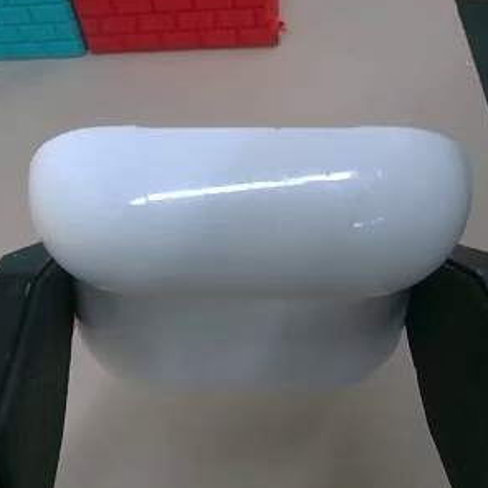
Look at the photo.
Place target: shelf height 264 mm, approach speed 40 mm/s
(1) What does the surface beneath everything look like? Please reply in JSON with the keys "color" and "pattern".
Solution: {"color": "light greyish beige", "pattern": "plain"}
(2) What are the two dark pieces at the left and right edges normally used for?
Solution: They look like gripper fingers, which are used to grasp and hold objects.
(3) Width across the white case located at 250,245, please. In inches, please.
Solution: 2 in.
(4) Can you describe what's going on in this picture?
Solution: A glossy white object with rounded ends sits between two dark gripper fingers, above a plain pale surface. Behind it, at the top left, are parts of a red object and a teal one, both with a brick pattern.
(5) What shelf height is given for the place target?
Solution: The shelf height given is 264 mm.
